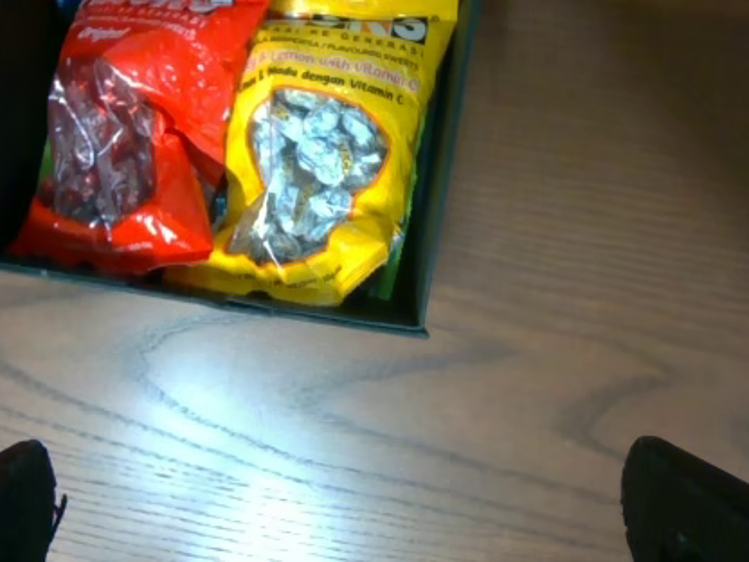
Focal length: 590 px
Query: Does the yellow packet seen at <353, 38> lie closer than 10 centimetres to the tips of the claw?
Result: no
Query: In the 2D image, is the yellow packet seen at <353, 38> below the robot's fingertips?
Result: no
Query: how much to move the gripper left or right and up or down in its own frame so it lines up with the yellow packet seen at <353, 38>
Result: right: 0.9 centimetres, up: 5.8 centimetres
